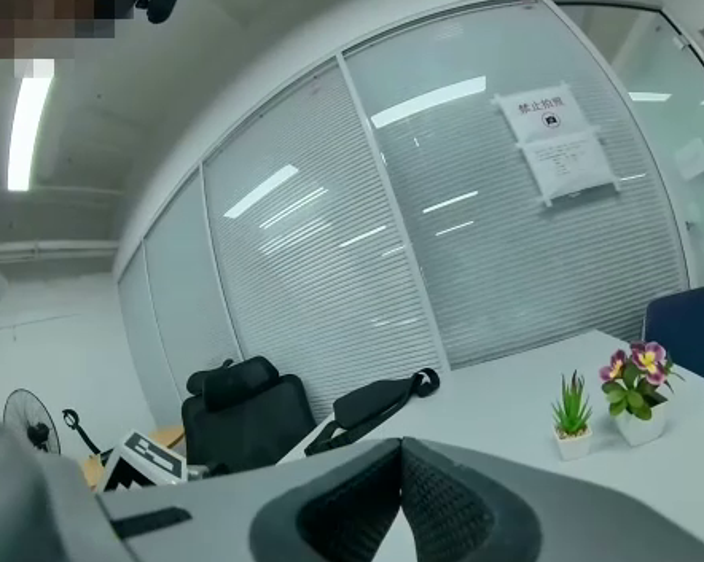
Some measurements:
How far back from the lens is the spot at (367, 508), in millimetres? 62 millimetres.
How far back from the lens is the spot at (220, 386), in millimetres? 949 millimetres.
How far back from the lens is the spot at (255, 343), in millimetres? 1252 millimetres.
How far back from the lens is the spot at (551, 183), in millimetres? 646 millimetres.
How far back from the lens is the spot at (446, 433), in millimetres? 411 millimetres.
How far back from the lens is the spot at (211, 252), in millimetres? 1404 millimetres.
